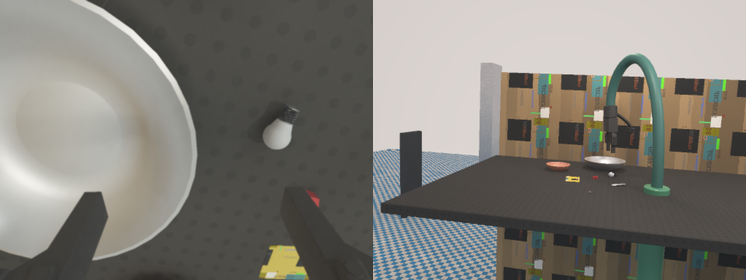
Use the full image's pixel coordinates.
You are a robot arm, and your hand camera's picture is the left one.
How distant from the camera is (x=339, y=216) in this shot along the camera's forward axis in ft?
0.807

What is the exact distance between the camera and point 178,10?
159 mm

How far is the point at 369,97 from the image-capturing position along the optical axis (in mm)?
191

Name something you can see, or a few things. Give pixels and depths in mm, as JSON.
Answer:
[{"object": "bowl", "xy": [86, 127], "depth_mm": 187}, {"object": "bulb", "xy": [281, 129], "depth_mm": 181}, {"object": "card", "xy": [283, 263], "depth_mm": 273}]

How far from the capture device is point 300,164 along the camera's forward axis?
216 millimetres

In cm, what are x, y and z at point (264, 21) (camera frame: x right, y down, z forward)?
(5.3, -8.1, 16.4)

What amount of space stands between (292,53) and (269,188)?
4.73 inches

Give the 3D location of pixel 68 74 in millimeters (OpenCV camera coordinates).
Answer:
(-83, -46, 169)

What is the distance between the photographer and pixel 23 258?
9.90 inches

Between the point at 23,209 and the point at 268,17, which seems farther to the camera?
the point at 23,209

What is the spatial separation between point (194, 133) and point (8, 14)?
12.4 cm

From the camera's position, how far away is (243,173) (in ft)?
0.713

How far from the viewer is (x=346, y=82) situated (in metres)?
0.185

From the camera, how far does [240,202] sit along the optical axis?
0.761 ft

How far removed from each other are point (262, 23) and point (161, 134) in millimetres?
104

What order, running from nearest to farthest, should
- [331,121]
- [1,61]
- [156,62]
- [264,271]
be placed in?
[156,62], [1,61], [331,121], [264,271]

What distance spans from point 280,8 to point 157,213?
17.2 centimetres

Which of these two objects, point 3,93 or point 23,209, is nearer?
point 3,93
